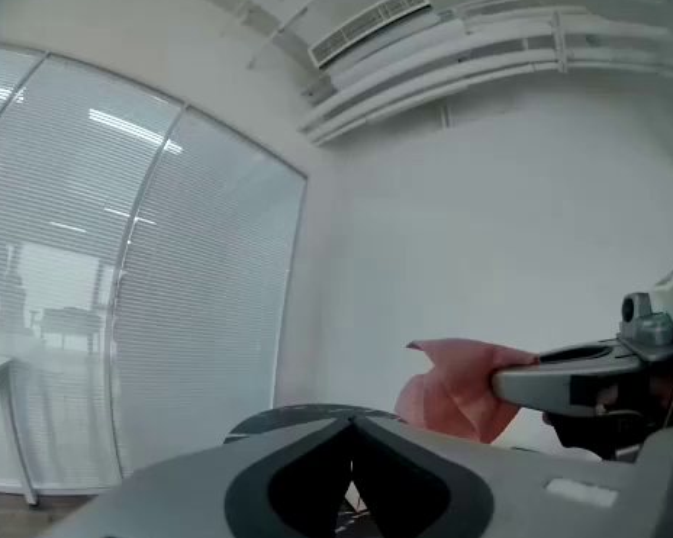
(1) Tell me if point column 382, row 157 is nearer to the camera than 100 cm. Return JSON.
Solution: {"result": false}
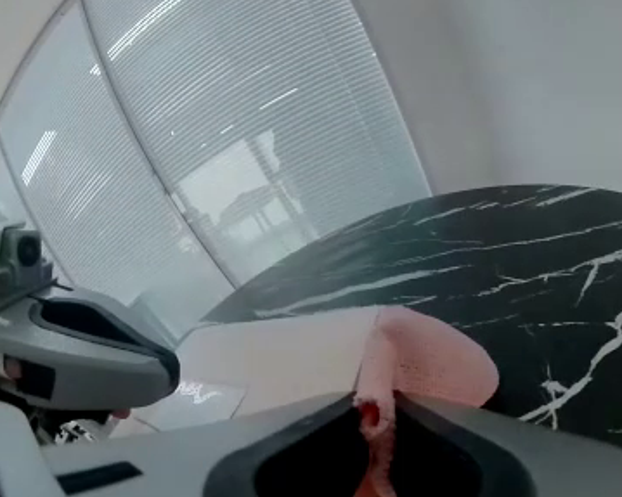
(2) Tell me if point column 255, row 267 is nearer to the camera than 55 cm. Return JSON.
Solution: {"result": false}
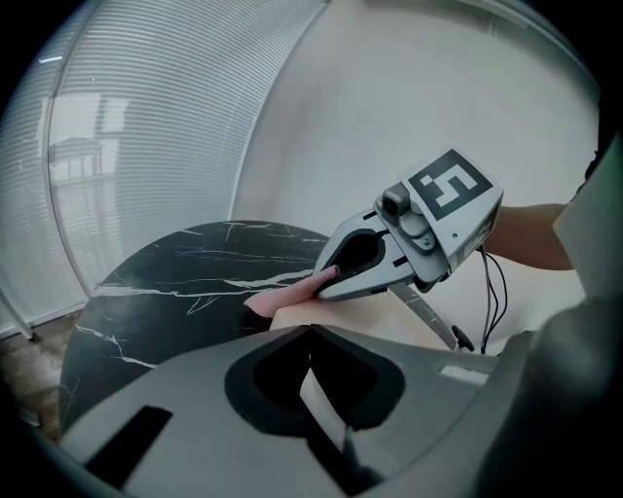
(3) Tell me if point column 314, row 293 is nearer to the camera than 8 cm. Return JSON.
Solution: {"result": false}
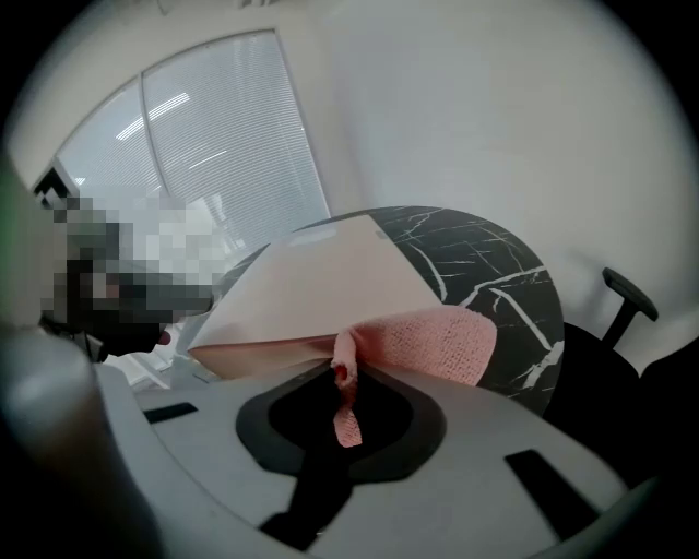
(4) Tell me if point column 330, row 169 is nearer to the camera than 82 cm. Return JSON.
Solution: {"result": false}
